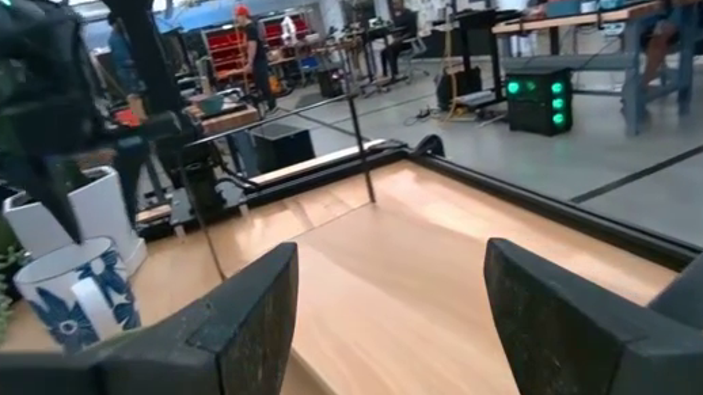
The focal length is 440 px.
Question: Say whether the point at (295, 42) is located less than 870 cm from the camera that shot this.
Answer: yep

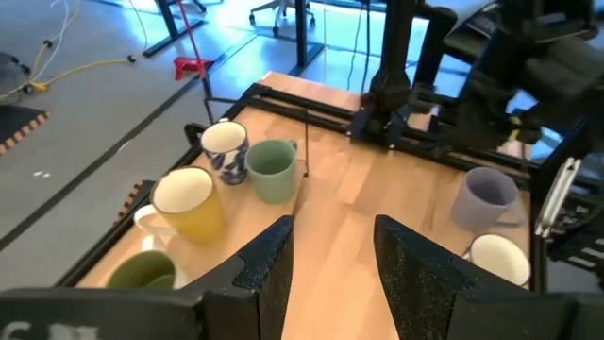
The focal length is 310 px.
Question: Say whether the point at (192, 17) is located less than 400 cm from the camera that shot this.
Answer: yep

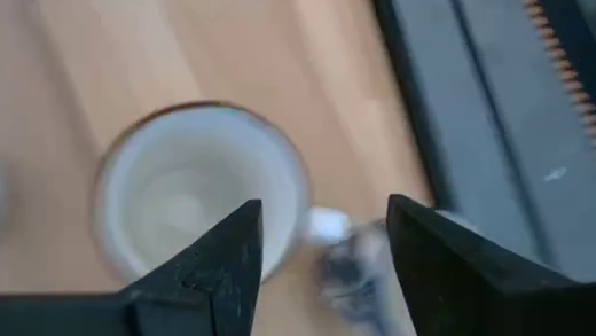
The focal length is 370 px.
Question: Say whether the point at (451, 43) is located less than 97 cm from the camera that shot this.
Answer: nope

